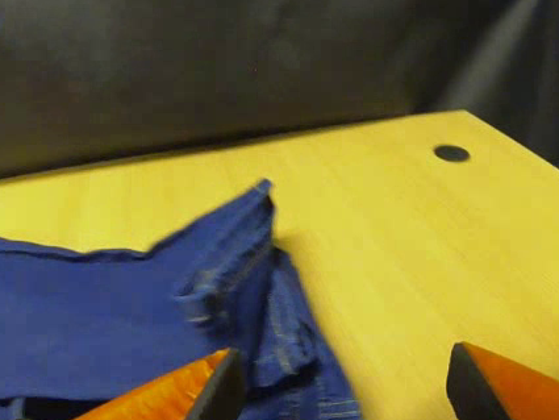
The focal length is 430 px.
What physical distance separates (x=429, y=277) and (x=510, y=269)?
2.85 inches

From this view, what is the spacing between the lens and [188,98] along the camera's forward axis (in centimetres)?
47.7

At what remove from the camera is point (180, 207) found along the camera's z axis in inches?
17.17

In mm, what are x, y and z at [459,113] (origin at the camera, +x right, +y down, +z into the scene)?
(278, -169, 594)

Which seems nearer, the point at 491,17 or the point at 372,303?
the point at 372,303

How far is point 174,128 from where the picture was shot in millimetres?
501

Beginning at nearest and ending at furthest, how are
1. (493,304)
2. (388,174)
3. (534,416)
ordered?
(534,416)
(493,304)
(388,174)

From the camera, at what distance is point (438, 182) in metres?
0.432

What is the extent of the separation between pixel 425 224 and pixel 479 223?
54mm

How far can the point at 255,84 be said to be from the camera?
1.593 ft

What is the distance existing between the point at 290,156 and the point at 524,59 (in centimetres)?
41.2

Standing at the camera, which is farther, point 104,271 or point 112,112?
point 112,112

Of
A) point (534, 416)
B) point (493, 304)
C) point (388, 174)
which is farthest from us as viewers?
point (388, 174)

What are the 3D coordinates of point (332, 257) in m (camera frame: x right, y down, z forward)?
(0.044, 0.046, 0.351)

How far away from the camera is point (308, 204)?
0.417m

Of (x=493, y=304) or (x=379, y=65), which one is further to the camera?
(x=379, y=65)

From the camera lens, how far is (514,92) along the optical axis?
1.864ft

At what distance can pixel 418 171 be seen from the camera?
0.454m

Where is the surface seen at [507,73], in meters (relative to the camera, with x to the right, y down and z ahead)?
(0.348, -0.240, 0.550)

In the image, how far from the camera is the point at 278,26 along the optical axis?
17.28 inches

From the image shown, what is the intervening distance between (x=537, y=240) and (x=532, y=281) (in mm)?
62

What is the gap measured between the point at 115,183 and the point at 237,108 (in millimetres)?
185

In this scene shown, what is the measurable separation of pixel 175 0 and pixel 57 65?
0.514 feet
